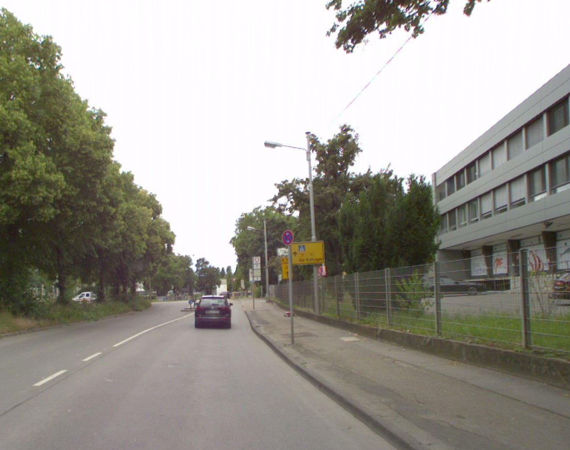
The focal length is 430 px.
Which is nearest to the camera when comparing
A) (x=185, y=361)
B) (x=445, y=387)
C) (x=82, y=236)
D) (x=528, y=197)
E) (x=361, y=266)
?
(x=445, y=387)

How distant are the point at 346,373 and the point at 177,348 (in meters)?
6.04

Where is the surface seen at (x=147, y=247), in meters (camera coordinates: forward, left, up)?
(41.19, 13.50, -2.01)

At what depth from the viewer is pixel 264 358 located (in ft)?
34.6

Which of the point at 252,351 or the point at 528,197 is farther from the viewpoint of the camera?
the point at 528,197

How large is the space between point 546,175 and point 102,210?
2900cm

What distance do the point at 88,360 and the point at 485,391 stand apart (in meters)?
7.86

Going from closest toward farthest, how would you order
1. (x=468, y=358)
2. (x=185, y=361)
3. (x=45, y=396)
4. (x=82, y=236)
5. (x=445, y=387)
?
(x=45, y=396), (x=445, y=387), (x=468, y=358), (x=185, y=361), (x=82, y=236)

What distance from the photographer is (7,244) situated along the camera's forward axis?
18.9 metres

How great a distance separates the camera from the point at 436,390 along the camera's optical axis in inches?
252

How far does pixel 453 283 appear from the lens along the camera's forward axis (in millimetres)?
9390

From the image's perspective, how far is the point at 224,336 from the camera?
16.4 meters

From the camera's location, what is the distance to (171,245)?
45140 millimetres

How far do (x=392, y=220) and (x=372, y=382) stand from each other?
8.71m

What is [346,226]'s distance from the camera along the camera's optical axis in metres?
16.8

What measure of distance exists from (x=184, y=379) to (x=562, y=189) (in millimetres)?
30335

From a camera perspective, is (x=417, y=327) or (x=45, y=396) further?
(x=417, y=327)

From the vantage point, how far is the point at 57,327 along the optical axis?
19.5 m

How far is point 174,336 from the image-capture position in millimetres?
15910

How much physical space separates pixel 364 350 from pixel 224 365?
3507 millimetres

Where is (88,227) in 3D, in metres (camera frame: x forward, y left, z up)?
(27.52, 13.18, 0.02)

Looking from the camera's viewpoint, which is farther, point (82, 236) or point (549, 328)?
point (82, 236)

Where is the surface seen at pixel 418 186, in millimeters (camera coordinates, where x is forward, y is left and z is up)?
(15890, -4110, 1125)
